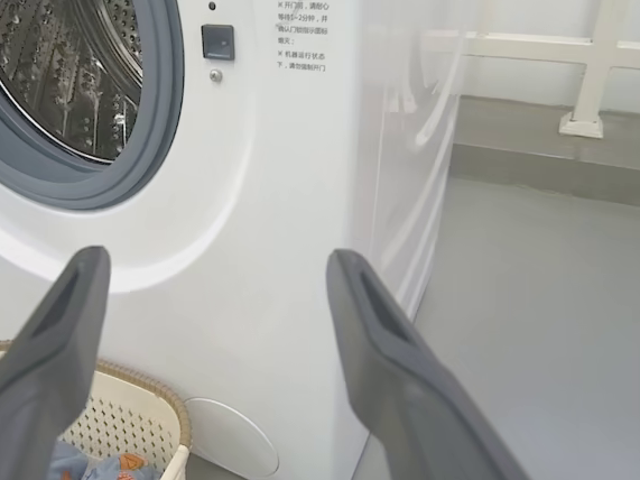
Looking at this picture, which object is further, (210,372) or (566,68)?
(566,68)

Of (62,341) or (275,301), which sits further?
(275,301)

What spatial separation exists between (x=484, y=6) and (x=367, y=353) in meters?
1.22

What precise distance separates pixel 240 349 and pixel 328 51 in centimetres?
25.8

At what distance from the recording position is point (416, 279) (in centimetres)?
73.2

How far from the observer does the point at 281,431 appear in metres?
0.50

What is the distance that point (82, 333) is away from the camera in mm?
81

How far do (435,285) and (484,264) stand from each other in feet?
0.33

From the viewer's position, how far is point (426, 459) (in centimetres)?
7.3

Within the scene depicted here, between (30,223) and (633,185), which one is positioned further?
(633,185)

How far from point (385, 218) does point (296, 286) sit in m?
0.10

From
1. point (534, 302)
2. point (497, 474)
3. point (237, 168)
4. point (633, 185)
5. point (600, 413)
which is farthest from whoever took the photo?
point (633, 185)

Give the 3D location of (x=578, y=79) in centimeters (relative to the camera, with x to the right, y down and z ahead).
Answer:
(50.7, -32.4, 121.2)

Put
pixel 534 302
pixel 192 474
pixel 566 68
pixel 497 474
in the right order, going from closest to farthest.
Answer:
pixel 497 474 < pixel 192 474 < pixel 534 302 < pixel 566 68

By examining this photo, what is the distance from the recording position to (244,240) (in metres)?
0.39

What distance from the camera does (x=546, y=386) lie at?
73.7 cm

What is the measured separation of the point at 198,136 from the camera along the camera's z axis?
0.38 metres

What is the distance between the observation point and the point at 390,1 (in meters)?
0.32

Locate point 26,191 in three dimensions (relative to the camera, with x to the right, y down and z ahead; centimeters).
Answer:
(-28.2, -4.7, 48.7)

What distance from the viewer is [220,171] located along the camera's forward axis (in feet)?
1.27

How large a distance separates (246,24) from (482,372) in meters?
0.57

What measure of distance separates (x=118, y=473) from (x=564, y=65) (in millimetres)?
1126

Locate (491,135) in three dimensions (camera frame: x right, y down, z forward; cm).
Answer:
(32.9, -20.9, 117.4)
